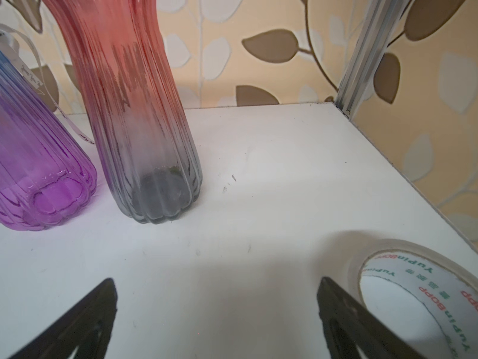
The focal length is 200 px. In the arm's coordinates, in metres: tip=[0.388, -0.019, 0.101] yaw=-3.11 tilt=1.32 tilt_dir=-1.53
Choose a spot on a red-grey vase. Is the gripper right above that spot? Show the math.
Red-grey vase: pixel (139, 124)
Where the gripper would land: (216, 341)
Error right in the picture ≈ -0.061 m
Error up in the picture ≈ 0.111 m
Picture right, in the arm's axes = (cos(yaw), sin(yaw)) = (cos(-3.11), sin(-3.11)) = (-1.000, -0.032)
Picture up, in the arm's axes = (-sin(yaw), cos(yaw)) = (0.032, -1.000)
Move = error right · picture right + error up · picture up = -0.061 · (-1.000, -0.032) + 0.111 · (0.032, -1.000) = (0.065, -0.109) m
New position = tip + move = (0.388, -0.019) + (0.065, -0.109) = (0.453, -0.128) m
Distance to move = √(0.065² + (-0.109)²) = 0.127 m
Lined up (within 0.02 m)? 0.127 ≥ 0.02, so no
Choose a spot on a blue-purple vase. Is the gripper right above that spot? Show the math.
Blue-purple vase: pixel (15, 140)
Where the gripper would land: (216, 341)
Error right in the picture ≈ -0.173 m
Error up in the picture ≈ 0.111 m
Picture right, in the arm's axes = (cos(yaw), sin(yaw)) = (cos(-3.11), sin(-3.11)) = (-1.000, -0.032)
Picture up, in the arm's axes = (-sin(yaw), cos(yaw)) = (0.032, -1.000)
Move = error right · picture right + error up · picture up = -0.173 · (-1.000, -0.032) + 0.111 · (0.032, -1.000) = (0.177, -0.105) m
New position = tip + move = (0.388, -0.019) + (0.177, -0.105) = (0.565, -0.124) m
Distance to move = √(0.177² + (-0.105)²) = 0.206 m
Lined up (within 0.02 m)? 0.206 ≥ 0.02, so no
